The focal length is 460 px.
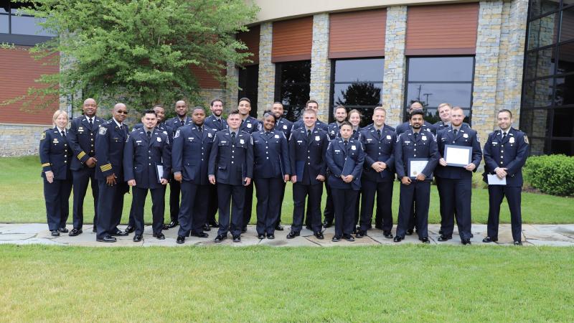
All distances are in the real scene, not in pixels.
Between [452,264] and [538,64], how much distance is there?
1238cm

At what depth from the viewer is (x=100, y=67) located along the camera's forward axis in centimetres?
1736

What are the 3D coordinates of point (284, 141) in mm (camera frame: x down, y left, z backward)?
(-322, 40, -7219)

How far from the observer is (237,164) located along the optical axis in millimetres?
6914

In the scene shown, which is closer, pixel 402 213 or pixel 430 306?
pixel 430 306

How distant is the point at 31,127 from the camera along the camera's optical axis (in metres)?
21.9

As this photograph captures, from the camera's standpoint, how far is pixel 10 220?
817 cm

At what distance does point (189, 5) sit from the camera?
18000mm

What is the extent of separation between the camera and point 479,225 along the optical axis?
8625 millimetres

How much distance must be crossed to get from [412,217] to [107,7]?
1404 cm

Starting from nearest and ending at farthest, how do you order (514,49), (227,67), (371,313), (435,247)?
1. (371,313)
2. (435,247)
3. (514,49)
4. (227,67)

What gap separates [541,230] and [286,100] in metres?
13.1

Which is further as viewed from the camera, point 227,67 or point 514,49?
point 227,67

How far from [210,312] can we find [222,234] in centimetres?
292

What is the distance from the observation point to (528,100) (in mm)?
15688

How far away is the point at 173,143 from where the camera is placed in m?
6.98

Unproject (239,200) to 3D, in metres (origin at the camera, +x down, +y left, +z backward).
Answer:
(0.60, 0.73, -7.04)

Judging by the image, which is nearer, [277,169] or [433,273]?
[433,273]

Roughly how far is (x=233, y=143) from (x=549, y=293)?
4.44 m

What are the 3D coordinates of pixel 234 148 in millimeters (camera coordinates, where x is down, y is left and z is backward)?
(-200, 795, -6918)

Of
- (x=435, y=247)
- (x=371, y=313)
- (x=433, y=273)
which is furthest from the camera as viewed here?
(x=435, y=247)

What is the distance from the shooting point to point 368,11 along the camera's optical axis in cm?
1705

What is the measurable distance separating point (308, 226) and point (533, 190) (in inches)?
325
